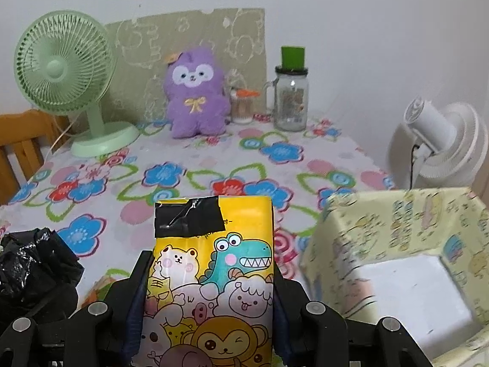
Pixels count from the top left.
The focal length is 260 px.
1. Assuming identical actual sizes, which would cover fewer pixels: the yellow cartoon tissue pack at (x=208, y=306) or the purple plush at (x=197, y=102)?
The purple plush
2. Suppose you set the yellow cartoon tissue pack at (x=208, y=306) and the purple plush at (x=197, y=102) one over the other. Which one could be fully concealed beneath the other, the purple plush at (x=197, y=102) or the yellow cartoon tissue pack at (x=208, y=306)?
The yellow cartoon tissue pack
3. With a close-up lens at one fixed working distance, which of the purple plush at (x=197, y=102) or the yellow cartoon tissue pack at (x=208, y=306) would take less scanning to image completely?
The yellow cartoon tissue pack
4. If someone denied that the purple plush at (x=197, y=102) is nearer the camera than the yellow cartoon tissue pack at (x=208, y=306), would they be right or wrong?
Right
